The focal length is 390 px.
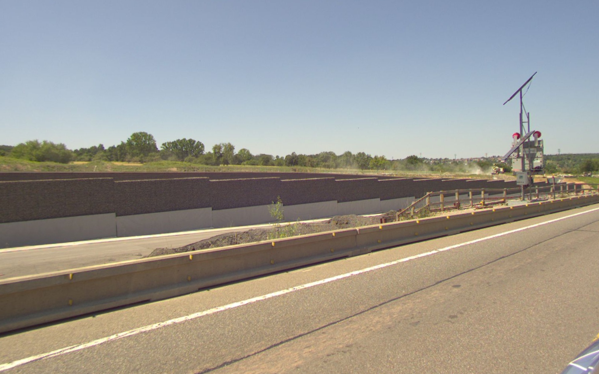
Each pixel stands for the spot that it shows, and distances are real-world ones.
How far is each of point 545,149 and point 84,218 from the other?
3279 centimetres

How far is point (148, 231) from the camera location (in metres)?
36.1

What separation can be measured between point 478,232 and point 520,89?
12462 millimetres

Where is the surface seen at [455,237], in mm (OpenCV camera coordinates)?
(3762, 1165, 9974)

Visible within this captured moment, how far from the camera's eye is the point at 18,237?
1138 inches

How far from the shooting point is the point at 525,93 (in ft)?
65.6

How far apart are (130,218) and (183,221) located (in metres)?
5.40

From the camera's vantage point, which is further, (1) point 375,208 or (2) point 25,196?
(1) point 375,208

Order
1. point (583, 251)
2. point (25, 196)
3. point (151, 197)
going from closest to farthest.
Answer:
1. point (583, 251)
2. point (25, 196)
3. point (151, 197)

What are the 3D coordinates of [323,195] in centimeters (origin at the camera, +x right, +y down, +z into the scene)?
(310, 104, 5313)

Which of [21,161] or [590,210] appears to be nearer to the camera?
[590,210]

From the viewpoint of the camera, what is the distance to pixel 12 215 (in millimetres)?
28792

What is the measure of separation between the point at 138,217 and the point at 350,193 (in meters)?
30.9

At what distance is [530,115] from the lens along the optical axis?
66.3 ft

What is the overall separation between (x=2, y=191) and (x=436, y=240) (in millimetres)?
32049

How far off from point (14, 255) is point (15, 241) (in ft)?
25.6

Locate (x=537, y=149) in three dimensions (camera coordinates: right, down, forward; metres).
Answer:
(11.60, -1.79, 20.34)

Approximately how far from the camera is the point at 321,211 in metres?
52.4

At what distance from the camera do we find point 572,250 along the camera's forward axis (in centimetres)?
800

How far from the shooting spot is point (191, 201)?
3944 centimetres

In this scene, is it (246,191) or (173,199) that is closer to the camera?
(173,199)

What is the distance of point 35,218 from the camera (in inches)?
1177

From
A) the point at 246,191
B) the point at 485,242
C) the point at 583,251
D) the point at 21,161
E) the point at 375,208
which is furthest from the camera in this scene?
the point at 21,161
